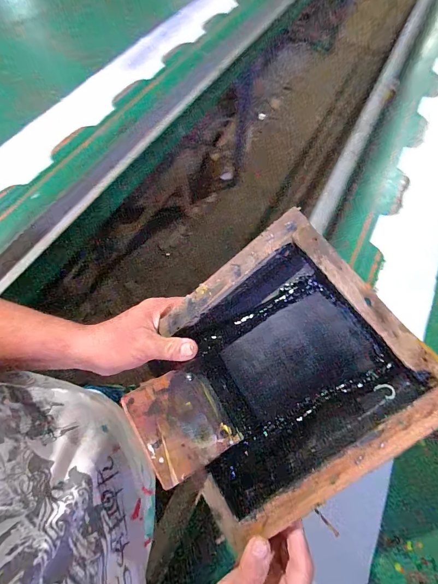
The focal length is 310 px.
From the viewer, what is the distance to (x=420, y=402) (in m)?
0.266

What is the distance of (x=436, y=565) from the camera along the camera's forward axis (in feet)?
1.485

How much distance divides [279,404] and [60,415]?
25.4cm

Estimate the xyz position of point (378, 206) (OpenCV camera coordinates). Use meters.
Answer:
(0.383, -0.206, 0.742)

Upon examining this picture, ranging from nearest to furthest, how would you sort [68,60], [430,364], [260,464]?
[430,364] < [260,464] < [68,60]

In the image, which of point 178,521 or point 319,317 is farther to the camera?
point 178,521

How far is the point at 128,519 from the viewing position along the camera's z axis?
33.5 centimetres

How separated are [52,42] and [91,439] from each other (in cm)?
134.2

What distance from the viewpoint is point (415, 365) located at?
0.274m

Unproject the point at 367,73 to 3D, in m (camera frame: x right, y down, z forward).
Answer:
(1.002, -1.468, 2.083)

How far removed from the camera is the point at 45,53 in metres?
1.122

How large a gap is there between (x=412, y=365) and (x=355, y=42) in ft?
8.943

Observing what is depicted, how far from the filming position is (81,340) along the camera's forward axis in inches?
13.68

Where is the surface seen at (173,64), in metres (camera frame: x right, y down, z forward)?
(-0.131, -0.656, 0.891)

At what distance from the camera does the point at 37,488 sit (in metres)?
0.270

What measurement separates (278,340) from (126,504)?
0.249 meters

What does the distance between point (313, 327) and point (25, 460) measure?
316 mm

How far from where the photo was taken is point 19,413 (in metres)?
0.335

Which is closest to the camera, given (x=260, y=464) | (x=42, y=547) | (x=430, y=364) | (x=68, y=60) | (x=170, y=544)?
(x=42, y=547)

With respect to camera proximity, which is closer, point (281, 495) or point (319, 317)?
point (281, 495)

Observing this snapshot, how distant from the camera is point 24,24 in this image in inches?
40.17

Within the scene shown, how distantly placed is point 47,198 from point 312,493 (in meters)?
0.728

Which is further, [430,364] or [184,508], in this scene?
[184,508]
